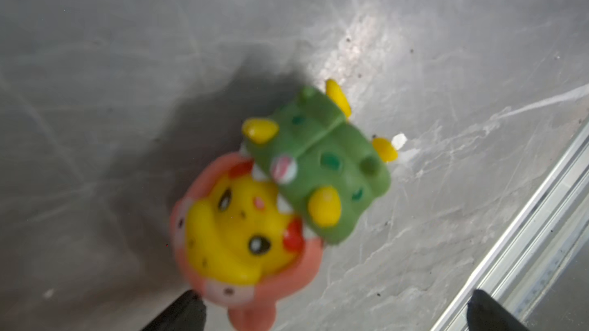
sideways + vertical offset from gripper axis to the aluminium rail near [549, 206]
Right by 16.4 centimetres, down by 4.2 centimetres.
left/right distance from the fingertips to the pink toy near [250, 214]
Left by 2.0 centimetres.
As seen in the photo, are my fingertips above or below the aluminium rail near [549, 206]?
Below.
